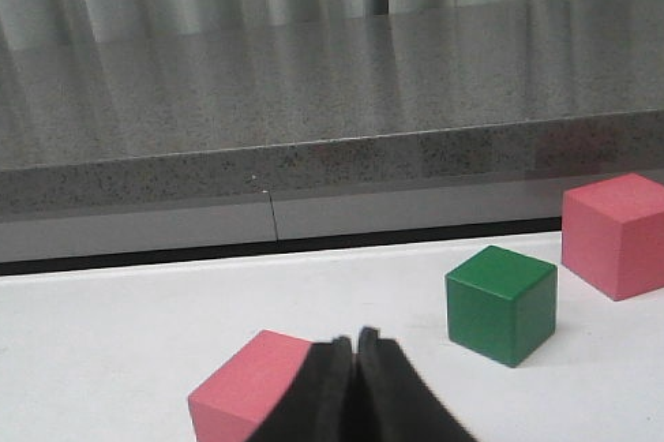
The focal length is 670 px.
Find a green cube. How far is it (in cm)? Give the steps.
Location: (502, 293)
Edge pixels: (446, 288), (553, 321)
Size in the image = sqrt((553 - 446)^2 + (321 - 288)^2) = 112 px
Physical size: about 7.0 cm
Distance = focal length * physical size / size in the image = 670 * 7.0 / 112 = 41.9 cm
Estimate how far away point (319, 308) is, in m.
0.483
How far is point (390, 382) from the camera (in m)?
0.102
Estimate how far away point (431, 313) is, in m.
0.463
